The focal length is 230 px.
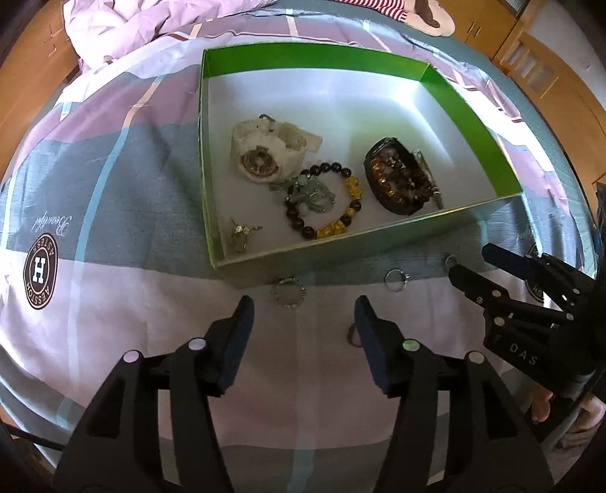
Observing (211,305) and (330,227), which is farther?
(330,227)

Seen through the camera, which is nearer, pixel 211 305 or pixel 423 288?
pixel 211 305

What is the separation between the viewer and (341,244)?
0.110 metres

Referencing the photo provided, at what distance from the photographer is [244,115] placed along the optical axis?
0.208m

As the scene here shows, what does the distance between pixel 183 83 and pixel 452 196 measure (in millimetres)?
351

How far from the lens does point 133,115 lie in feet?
0.629

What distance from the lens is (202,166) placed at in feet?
0.331

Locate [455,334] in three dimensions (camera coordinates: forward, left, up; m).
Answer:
(0.165, -0.138, -0.084)

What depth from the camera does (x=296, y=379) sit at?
0.139 meters

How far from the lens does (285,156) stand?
0.158 metres

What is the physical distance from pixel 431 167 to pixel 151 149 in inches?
11.63

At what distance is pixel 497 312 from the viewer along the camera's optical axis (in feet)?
0.329

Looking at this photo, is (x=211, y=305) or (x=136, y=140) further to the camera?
(x=136, y=140)

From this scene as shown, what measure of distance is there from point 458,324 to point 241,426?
0.197 m

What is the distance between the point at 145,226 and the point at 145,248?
1.9cm

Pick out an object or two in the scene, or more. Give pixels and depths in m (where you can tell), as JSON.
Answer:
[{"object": "studded ring", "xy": [289, 292]}, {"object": "black-and-amber bead bracelet", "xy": [355, 205]}, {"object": "silver ring", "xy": [396, 278]}, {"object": "green box", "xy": [311, 52], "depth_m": 0.179}, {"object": "bedspread", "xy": [113, 189], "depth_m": 0.161}, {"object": "small metal charm", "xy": [240, 231], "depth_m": 0.158}]

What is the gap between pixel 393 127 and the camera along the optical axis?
0.236m

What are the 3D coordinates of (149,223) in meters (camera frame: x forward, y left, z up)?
(0.158, 0.123, 0.015)
